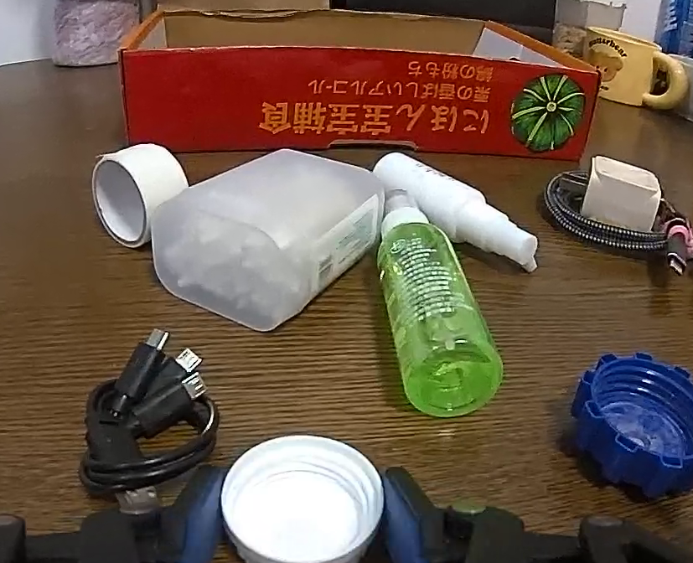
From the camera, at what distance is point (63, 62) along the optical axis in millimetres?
637

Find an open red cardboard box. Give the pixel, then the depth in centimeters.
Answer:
(359,105), 39.4 centimeters

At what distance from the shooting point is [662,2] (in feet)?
2.620

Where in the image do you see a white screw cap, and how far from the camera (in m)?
(302, 507), 0.140 m

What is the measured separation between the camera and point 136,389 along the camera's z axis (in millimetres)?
178

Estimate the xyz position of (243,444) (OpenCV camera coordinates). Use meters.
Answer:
(-0.031, 0.049, 0.184)

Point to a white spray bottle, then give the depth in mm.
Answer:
(456,205), 292 mm

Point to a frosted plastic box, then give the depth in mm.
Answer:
(263, 247), 217 mm

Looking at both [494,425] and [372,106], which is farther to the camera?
[372,106]

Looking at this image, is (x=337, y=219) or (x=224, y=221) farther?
(x=337, y=219)

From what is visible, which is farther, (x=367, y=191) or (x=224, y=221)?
(x=367, y=191)

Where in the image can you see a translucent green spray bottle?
[435, 314]

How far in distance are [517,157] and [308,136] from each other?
5.90 inches

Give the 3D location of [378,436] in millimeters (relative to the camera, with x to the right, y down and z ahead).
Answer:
(10, 48, 192)

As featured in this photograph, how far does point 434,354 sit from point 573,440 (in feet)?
0.194

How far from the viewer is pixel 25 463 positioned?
167mm

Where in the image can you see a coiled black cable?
[150,423]

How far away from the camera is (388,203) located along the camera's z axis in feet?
0.951

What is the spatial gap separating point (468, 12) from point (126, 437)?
0.648 m

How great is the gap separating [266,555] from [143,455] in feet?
0.200

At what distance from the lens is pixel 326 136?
0.402m

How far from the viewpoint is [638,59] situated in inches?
25.03

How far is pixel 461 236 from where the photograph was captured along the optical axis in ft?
0.957
